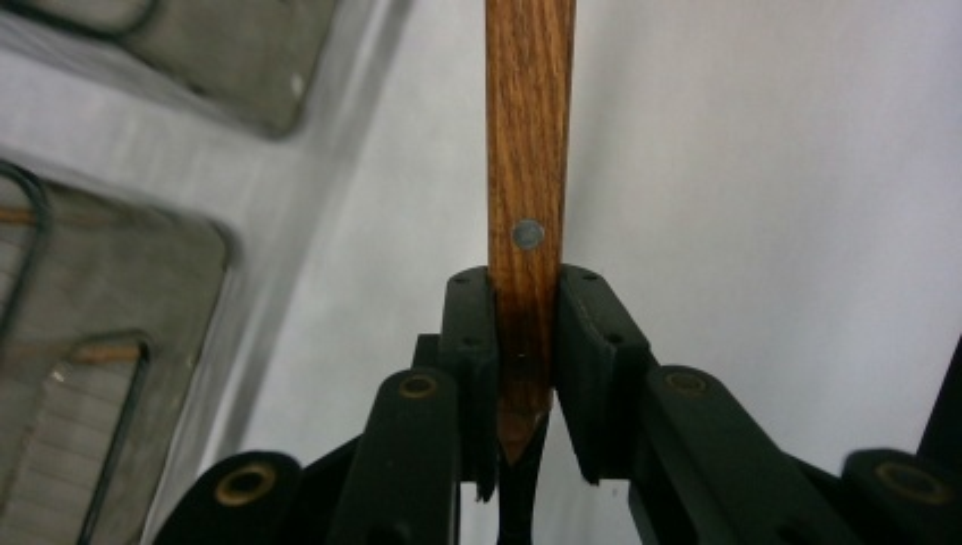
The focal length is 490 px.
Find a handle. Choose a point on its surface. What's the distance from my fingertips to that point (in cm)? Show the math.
Where the fingertips would meet: pixel (522, 305), depth ≈ 11.4 cm
Handle: pixel (527, 160), depth ≈ 7.8 cm
Ahead = object depth − fingertip depth = 7.8 − 11.4 = -3.6 cm
Right of the fingertips ≈ -0.2 cm
Down from the fingertips ≈ -2.5 cm
Straight-line distance = √(ahead² + right² + down²) = √((-3.6)² + (-0.2)² + (-2.5)²) = 4.4 cm
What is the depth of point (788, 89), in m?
0.166
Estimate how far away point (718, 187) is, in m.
0.166
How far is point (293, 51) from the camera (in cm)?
15.0
